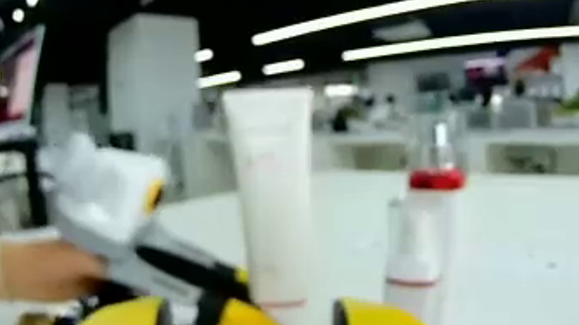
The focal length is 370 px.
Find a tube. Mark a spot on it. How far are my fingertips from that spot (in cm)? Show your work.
Where the fingertips would meet: pixel (286, 292), depth ≈ 12.8 cm
Tube: pixel (267, 118), depth ≈ 25.0 cm
Forward = object depth - fingertip depth = 25.0 - 12.8 = 12.2 cm
Right of the fingertips ≈ -0.4 cm
Down from the fingertips ≈ -7.2 cm
Straight-line distance = sqrt(forward^2 + right^2 + down^2) = sqrt(12.2^2 + (-0.4)^2 + (-7.2)^2) = 14.2 cm
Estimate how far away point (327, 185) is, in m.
0.922
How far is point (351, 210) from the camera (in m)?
0.650
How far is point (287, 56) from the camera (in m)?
5.595
